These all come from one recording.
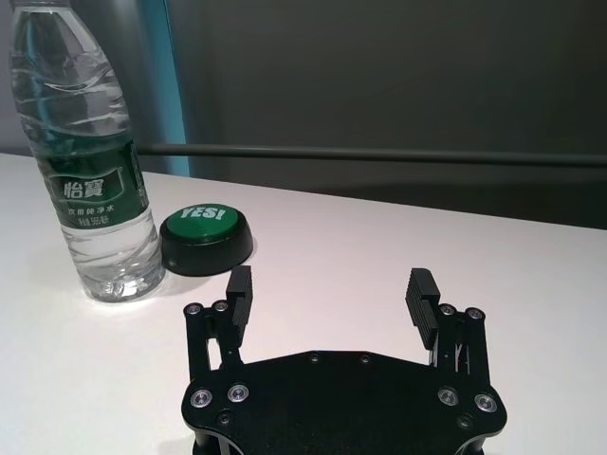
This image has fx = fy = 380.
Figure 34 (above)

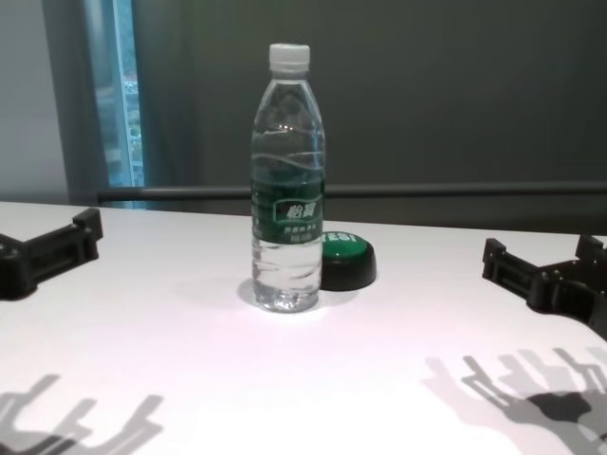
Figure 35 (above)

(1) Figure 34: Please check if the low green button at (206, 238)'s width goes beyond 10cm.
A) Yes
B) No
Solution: B
